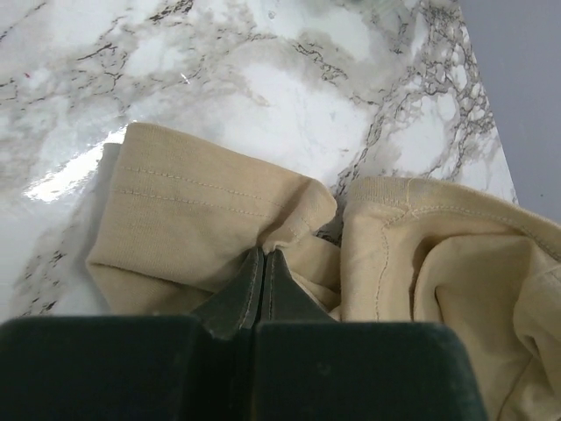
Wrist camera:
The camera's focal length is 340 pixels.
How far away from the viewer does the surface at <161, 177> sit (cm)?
~12.4 centimetres.
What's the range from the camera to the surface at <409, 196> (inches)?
~6.6 inches.
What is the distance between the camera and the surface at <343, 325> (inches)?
~1.3 inches.
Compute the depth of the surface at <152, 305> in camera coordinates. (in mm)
~123 millimetres.
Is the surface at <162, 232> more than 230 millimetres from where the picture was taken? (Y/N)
N.
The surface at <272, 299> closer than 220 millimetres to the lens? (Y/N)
Y.
